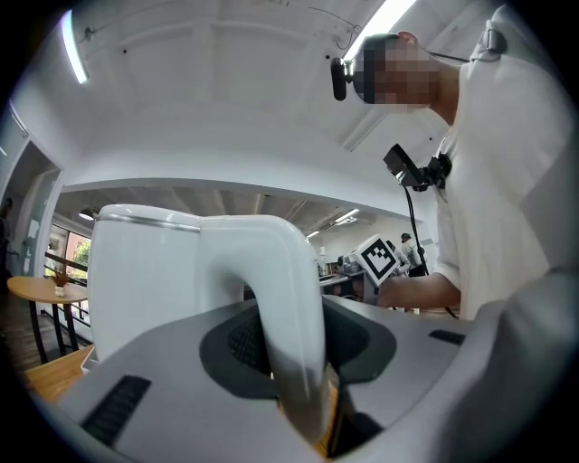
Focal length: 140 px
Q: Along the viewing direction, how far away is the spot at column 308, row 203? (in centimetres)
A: about 492.4cm
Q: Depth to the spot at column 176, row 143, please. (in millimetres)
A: about 1356mm
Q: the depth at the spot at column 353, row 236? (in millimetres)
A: about 5620mm
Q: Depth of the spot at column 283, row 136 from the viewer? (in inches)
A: about 77.7in
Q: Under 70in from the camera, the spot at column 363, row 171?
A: no
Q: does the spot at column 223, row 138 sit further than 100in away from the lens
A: no
